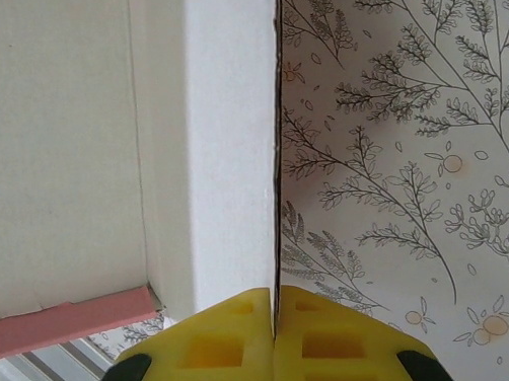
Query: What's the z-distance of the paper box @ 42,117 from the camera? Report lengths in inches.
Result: 8 in
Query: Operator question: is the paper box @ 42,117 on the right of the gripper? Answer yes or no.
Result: No
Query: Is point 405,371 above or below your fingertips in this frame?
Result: Below
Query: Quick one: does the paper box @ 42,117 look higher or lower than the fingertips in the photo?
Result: Higher
